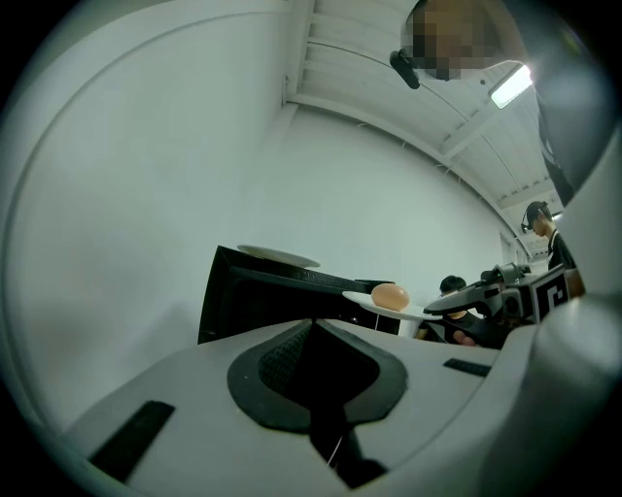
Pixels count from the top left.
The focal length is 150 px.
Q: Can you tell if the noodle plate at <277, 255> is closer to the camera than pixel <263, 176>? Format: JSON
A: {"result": true}
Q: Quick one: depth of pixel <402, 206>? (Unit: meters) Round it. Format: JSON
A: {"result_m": 1.23}
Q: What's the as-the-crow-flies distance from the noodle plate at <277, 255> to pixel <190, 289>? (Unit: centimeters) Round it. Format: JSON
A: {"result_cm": 67}
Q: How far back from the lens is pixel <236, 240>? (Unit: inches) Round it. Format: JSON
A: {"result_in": 35}
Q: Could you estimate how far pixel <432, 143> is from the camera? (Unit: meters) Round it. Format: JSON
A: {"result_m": 1.28}
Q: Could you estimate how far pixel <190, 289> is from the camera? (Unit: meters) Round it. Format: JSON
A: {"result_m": 0.56}
